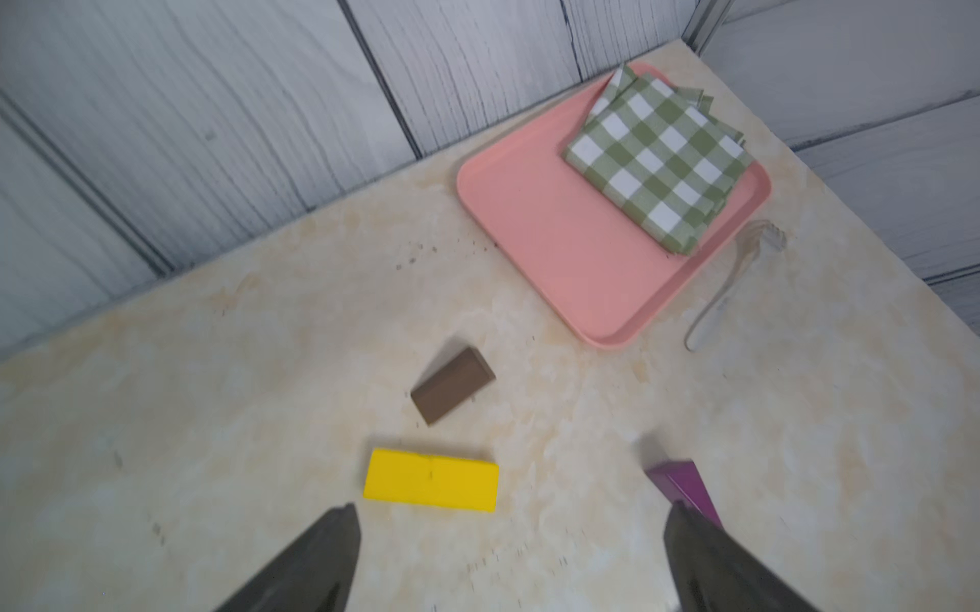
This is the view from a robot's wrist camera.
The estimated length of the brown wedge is 5.9 cm.
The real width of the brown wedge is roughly 2.9 cm.
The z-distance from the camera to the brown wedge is 25.6 cm.
